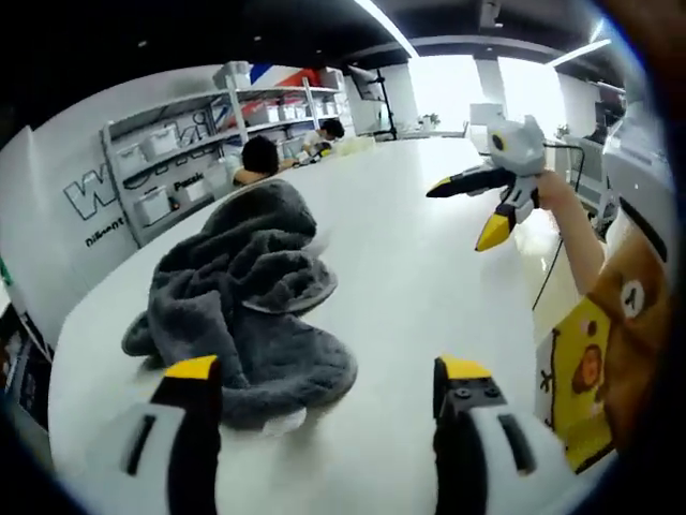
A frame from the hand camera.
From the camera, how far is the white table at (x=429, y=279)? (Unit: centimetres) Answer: about 24.9cm
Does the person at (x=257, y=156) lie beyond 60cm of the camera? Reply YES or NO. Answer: YES
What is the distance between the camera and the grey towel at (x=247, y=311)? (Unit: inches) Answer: about 8.8in
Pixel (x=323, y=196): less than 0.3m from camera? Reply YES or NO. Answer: NO
